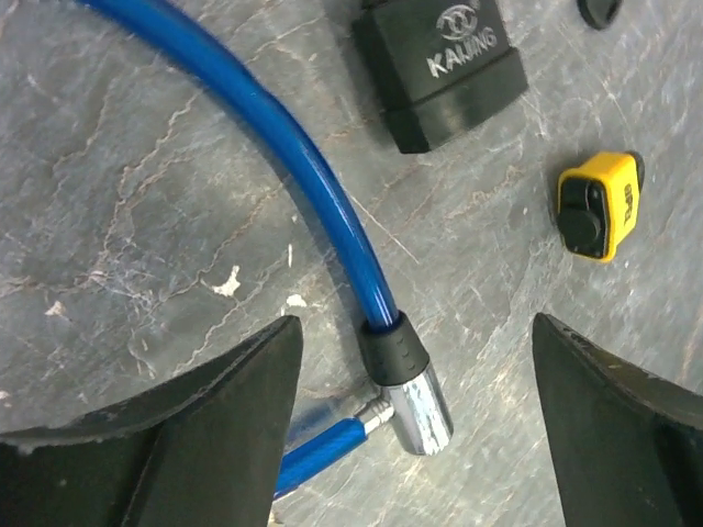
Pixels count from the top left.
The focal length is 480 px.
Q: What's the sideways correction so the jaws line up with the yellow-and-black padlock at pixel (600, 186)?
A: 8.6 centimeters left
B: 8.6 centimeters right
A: B
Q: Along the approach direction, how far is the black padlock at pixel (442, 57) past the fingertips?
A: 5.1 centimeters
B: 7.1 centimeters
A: B
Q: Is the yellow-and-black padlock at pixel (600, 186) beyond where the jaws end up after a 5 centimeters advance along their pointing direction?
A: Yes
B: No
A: A
